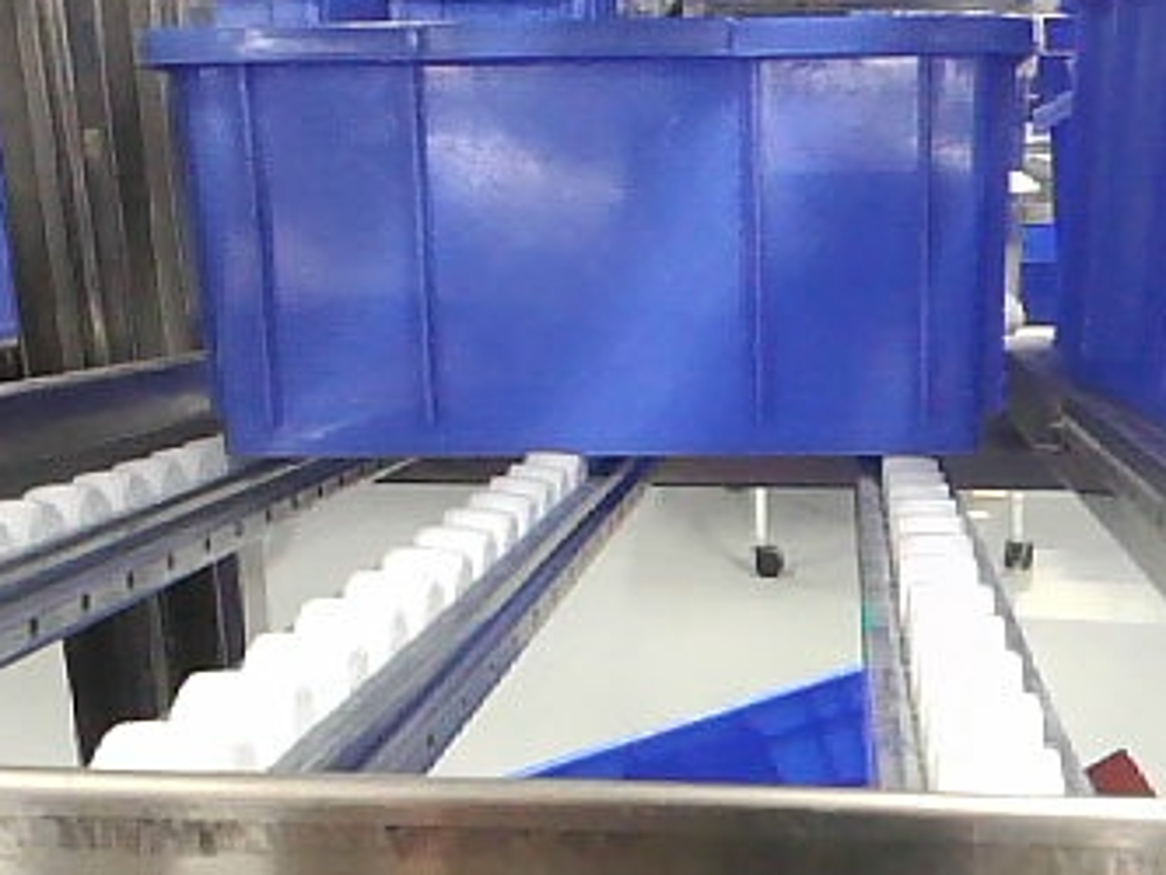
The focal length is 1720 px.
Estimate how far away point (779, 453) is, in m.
0.664
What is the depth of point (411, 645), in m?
0.609
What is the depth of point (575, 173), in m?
0.656
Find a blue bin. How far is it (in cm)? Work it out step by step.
Position in the image: (705, 236)
Endpoints: (201, 246), (1006, 232)
Apparent size = √((1006 - 201)² + (246 - 232)²) = 805 px
Physical size ≈ 31.8 cm
Depth = focal length × physical size / apparent size = 1720 × 31.8 / 805 = 67.9 cm
